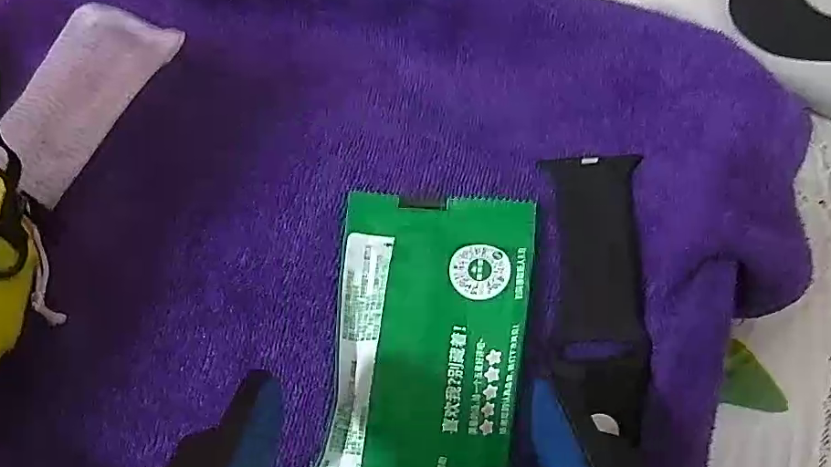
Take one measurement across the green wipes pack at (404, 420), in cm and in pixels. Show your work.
Actual size ≈ 4.6 cm
Edges: (333, 412), (511, 432)
Size in the image = sqrt((511 - 333)^2 + (432 - 412)^2) = 179 px
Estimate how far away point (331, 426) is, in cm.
14.1
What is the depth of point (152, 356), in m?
0.158
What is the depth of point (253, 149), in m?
0.184
